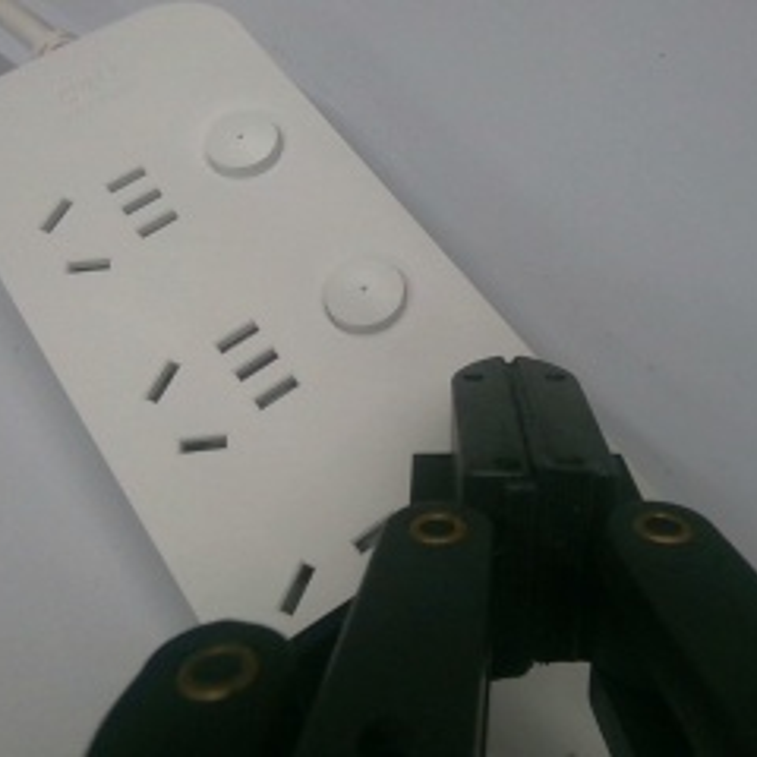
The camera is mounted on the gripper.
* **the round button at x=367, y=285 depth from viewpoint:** 119 mm
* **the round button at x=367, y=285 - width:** 14 mm
